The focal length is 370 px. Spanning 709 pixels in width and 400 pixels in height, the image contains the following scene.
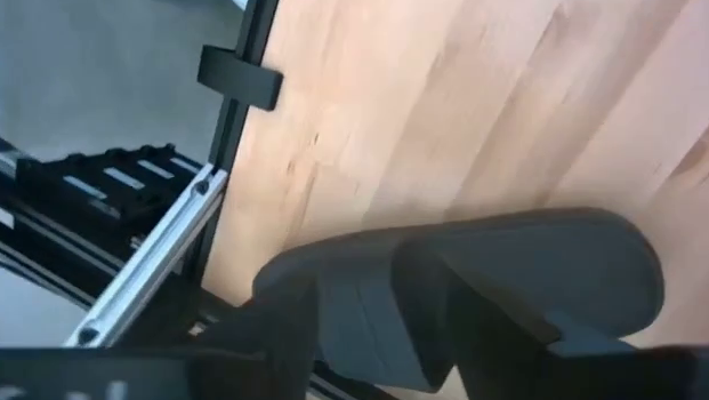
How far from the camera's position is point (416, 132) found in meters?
0.227

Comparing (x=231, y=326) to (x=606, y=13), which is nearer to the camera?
(x=231, y=326)

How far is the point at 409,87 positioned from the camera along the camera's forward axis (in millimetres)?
221

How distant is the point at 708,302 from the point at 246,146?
0.294 m

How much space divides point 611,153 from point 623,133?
12 mm

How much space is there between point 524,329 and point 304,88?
0.683 feet

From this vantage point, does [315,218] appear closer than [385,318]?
No

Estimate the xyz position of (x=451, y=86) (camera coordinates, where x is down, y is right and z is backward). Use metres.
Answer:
(-0.065, 0.055, -0.214)

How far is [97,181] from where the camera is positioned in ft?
1.184

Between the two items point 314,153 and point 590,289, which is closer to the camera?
point 590,289

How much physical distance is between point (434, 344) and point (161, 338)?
198 millimetres

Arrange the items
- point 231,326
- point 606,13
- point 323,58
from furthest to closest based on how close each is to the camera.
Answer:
point 323,58
point 606,13
point 231,326

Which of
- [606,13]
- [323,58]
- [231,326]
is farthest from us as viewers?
[323,58]

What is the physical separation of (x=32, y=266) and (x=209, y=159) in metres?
0.230

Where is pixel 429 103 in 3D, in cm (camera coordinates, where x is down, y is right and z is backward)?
(-5.7, 4.4, -22.0)

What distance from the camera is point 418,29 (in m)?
0.211

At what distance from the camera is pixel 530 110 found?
20.6 centimetres

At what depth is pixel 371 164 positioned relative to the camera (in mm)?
240

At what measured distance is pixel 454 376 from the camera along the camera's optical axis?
0.862ft

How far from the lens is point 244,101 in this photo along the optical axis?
9.77 inches

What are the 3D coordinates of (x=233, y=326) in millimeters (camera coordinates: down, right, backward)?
(22, -21, -63)

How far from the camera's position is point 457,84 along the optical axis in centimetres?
21.3

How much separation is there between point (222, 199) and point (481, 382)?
0.244 meters
